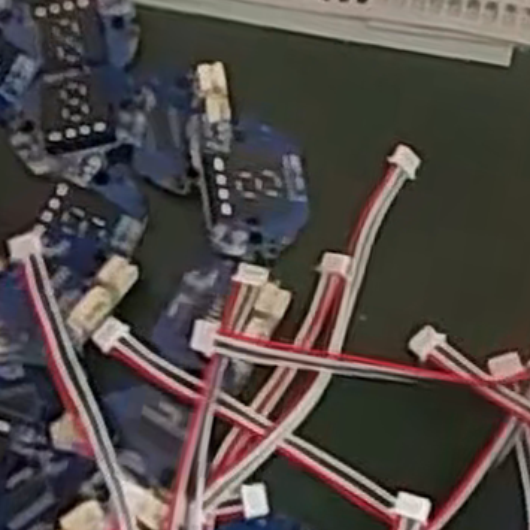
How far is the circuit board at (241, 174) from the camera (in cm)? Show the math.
Endpoints: (219, 61), (261, 263)
True size: about 4.3 cm
Apparent size = sqrt((261 - 219)^2 + (263 - 61)^2) = 206 px
Focal length: about 1160 px
Distance from the camera = focal length * true size / apparent size = 1160 * 4.3 / 206 = 24.2 cm
